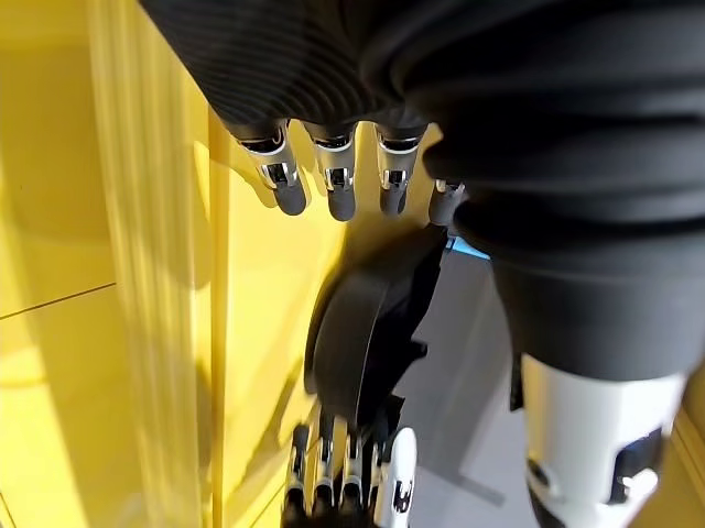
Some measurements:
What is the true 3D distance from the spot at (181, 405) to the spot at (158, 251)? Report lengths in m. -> About 0.081 metres.
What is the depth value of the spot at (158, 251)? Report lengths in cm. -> Roughly 14.0 centimetres.
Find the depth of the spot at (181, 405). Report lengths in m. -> Maybe 0.172 metres.
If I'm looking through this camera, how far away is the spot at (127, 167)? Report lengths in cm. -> Estimated at 13.1 centimetres.
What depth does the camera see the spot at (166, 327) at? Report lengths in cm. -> I'd estimate 15.5 centimetres.
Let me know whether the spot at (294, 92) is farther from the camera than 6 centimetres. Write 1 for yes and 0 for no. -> 1
